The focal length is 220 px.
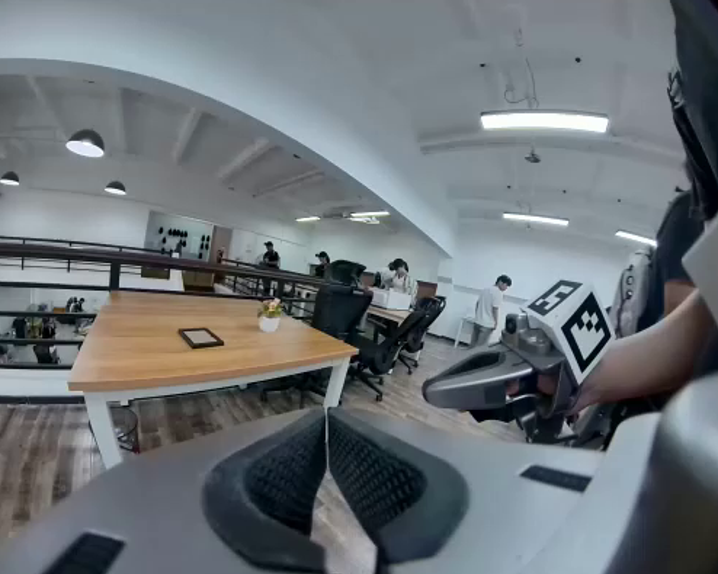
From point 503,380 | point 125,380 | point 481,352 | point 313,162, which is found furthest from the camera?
point 313,162

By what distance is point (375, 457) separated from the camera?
67 mm

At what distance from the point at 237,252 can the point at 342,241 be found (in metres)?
2.904

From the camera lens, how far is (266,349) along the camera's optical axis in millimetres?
715

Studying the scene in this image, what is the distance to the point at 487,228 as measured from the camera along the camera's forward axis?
17.187ft

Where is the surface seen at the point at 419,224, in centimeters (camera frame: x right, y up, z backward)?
(103.5, 106.1, -369.8)

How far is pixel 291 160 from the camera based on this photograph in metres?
4.145

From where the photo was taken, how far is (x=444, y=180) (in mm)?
4086

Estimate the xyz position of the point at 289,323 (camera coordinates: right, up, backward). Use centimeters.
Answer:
(-37.3, -19.8, -113.8)

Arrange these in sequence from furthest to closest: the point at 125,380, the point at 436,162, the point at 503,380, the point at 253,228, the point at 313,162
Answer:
the point at 253,228, the point at 436,162, the point at 313,162, the point at 125,380, the point at 503,380

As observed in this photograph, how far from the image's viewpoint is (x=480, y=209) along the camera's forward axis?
494.8 centimetres

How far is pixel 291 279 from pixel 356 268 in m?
0.755

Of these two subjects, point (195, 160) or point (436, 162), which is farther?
point (195, 160)

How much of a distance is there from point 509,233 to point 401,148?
145.20 inches

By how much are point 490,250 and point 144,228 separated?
8801 millimetres

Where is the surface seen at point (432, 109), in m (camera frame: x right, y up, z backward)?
(0.985, 2.211, -2.353)

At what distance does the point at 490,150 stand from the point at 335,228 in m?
4.309

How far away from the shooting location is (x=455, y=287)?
5.467m

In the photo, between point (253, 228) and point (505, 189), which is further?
point (253, 228)

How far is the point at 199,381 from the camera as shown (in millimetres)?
438

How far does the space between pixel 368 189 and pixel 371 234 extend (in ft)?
12.661

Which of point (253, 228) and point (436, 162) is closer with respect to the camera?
point (436, 162)

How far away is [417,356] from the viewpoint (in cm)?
343.3
